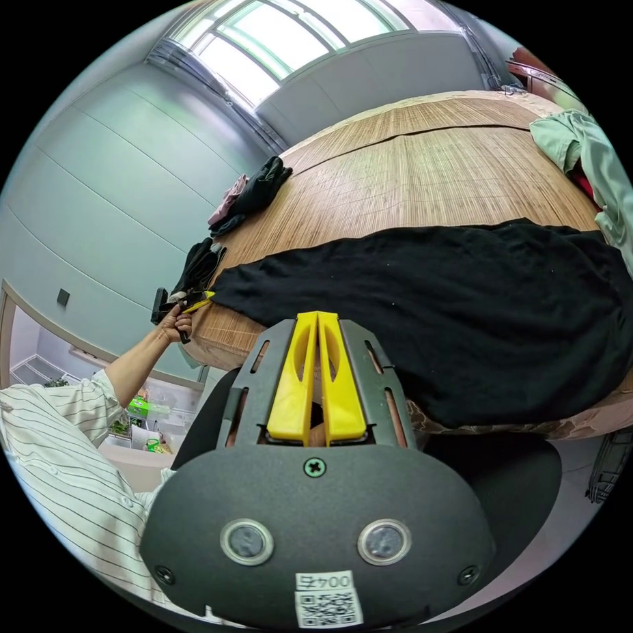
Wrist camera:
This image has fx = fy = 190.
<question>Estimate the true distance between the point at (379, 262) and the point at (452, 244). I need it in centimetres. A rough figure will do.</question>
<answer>roughly 12 centimetres</answer>
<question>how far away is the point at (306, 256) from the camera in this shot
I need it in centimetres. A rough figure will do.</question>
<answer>Somewhere near 42 centimetres.</answer>
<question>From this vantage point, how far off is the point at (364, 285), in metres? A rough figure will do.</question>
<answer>Looks like 0.30 metres.</answer>
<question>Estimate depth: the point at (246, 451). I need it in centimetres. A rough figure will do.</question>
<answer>Close to 5 centimetres.</answer>
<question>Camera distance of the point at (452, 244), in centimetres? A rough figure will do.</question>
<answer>24 centimetres.</answer>
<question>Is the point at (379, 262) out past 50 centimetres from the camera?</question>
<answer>No</answer>
